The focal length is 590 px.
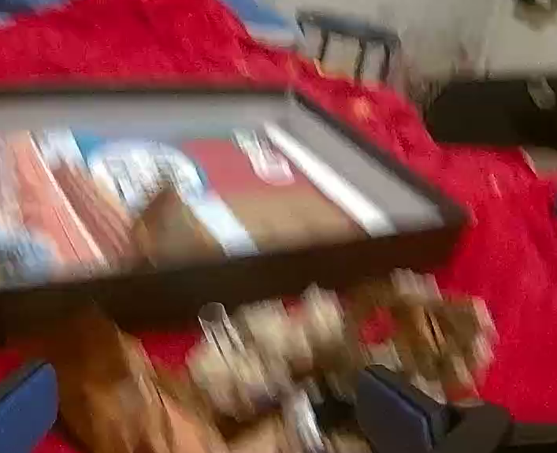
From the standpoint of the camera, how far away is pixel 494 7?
3.06 meters

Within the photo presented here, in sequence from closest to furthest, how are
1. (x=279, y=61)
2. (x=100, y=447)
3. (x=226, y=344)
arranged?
(x=100, y=447) < (x=226, y=344) < (x=279, y=61)

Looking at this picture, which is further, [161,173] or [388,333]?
[161,173]

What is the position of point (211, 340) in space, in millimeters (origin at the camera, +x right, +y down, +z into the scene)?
(-30, 52, 263)

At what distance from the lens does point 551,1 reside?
9.113 ft

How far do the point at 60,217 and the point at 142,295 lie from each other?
0.10 meters

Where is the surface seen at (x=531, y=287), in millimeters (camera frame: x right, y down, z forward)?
(173, 41, 374)

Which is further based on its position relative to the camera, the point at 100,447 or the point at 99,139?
the point at 99,139

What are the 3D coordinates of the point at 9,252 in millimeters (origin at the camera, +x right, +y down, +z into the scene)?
(-126, 12, 257)

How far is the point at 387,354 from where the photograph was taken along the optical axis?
260 millimetres

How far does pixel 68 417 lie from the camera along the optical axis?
0.20m

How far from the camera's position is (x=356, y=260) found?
0.33m

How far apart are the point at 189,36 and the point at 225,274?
527mm

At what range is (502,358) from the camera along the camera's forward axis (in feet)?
1.00

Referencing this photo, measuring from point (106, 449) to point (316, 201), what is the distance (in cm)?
26.6

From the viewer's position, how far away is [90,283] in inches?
9.24

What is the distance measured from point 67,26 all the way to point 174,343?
0.56 m

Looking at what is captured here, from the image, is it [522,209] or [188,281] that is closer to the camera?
[188,281]

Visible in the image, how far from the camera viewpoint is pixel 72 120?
417 mm

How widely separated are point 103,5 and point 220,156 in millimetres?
406

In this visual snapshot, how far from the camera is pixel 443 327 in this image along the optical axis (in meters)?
0.26

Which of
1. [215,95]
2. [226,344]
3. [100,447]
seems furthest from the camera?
[215,95]

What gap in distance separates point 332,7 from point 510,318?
1.89 metres
